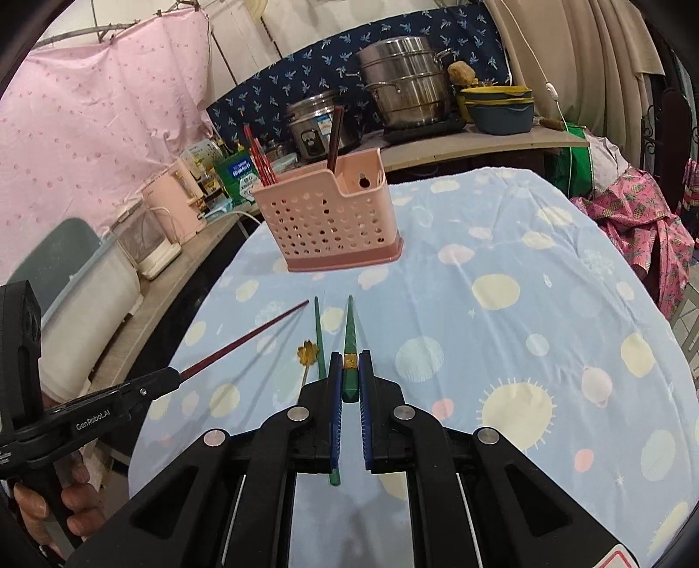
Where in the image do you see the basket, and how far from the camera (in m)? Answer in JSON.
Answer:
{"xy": [328, 219], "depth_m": 0.345}

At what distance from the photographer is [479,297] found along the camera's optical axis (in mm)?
262

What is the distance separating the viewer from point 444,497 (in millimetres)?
44

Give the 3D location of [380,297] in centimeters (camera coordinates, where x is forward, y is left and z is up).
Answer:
(31.5, -3.4, -0.4)

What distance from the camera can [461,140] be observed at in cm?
64.2

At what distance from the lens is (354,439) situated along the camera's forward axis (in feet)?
0.67

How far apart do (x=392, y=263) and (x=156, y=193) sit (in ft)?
2.46

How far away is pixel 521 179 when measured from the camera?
42.9cm

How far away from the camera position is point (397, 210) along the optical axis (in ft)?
1.53

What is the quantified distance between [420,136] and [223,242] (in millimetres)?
716

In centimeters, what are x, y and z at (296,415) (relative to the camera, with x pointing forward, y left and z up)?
(7.5, 1.7, -3.7)

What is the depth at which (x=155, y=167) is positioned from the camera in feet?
2.54

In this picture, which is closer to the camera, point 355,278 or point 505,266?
point 505,266

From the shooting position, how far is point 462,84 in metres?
0.69

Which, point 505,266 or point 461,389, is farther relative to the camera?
point 505,266

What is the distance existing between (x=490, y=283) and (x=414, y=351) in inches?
4.55

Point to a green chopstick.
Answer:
(350,332)

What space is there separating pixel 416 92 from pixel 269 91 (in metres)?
0.74

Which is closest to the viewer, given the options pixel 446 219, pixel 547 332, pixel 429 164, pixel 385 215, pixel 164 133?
pixel 547 332
